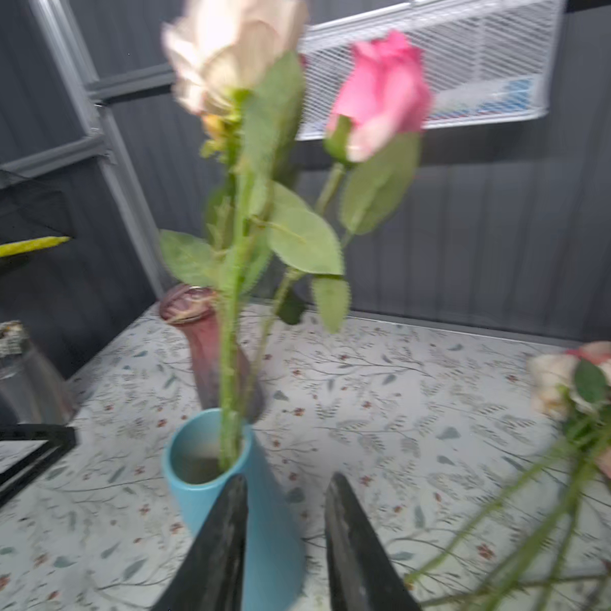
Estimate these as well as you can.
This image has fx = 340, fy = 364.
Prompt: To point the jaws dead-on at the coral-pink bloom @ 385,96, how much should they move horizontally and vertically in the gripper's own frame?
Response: The sideways and vertical offset from the gripper's axis to the coral-pink bloom @ 385,96 is 1.7 in right and 3.8 in up.

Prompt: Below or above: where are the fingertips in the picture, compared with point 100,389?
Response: The fingertips appear below point 100,389 in the picture.

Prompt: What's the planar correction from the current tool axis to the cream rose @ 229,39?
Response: 1.2 in left and 4.7 in up to line up with the cream rose @ 229,39.

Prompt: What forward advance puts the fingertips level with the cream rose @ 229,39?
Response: Looks like 5.3 in.

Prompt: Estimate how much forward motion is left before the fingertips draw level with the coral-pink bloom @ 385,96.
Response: Approximately 4.7 in.

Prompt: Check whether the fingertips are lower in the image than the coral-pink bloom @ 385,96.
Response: Yes.

